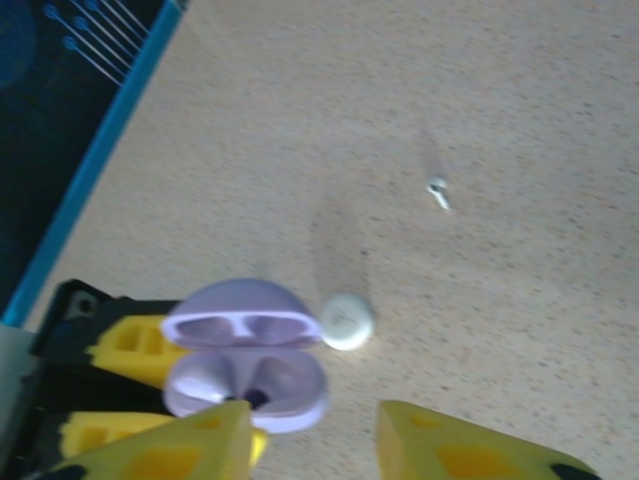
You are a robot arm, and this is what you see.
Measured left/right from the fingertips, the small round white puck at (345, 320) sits 1.2 inches to the right.
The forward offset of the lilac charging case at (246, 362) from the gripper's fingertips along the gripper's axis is 1.3 inches.
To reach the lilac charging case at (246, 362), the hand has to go left.
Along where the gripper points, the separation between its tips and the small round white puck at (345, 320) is 9.1 inches.
